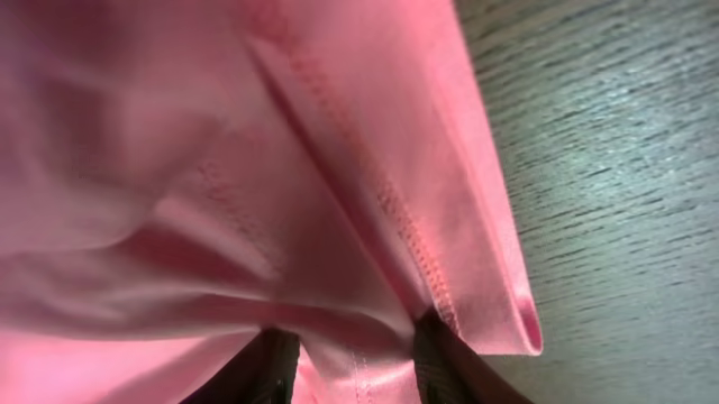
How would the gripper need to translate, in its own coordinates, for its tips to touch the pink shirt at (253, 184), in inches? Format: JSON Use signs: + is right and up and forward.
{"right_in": -0.8, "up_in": 1.7, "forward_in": -0.2}

